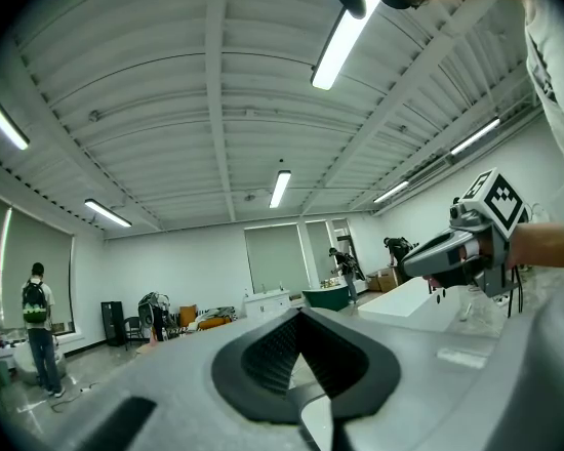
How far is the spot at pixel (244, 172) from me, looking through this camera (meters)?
Approx. 2.550 m

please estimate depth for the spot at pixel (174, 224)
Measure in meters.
Approx. 3.550 m

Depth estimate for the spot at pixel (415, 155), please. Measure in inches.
Approx. 97.1 in

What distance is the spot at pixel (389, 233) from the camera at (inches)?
Approx. 194.3 in

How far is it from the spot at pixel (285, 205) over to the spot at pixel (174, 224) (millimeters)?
Approx. 2915 mm

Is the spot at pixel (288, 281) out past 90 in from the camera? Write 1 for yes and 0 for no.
1

